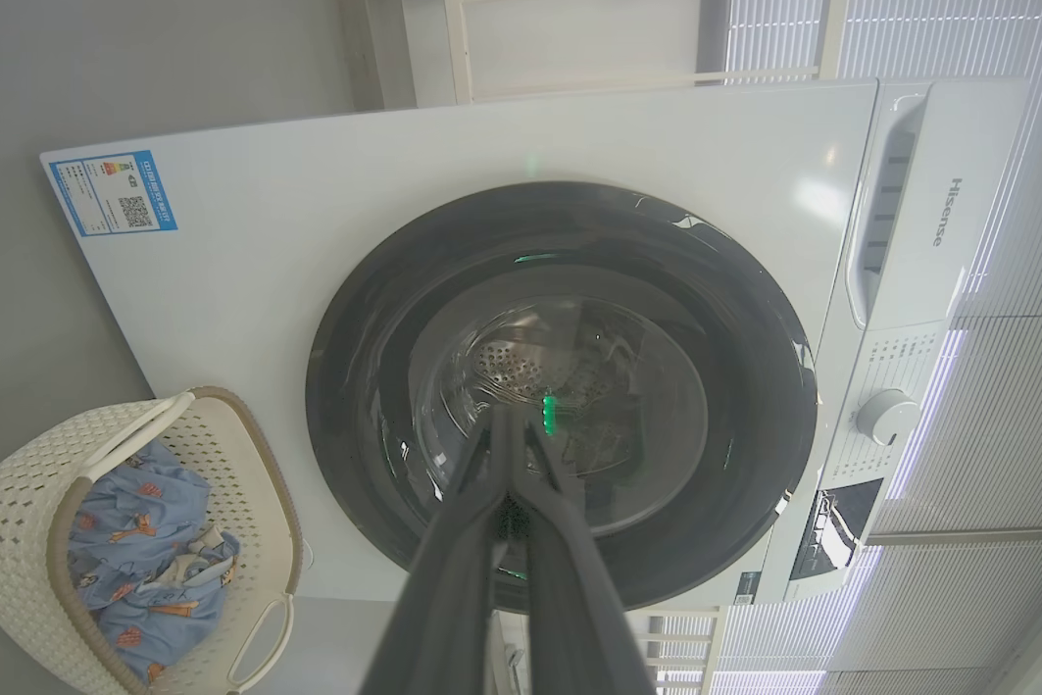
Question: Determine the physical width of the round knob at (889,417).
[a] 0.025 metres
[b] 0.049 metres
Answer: [b] 0.049 metres

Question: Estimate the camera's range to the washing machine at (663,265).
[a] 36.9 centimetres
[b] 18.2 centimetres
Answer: [a] 36.9 centimetres

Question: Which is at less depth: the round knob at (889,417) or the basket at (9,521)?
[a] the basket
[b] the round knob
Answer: [a] the basket

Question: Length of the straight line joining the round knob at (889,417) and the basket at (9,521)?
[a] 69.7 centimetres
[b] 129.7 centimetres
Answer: [a] 69.7 centimetres

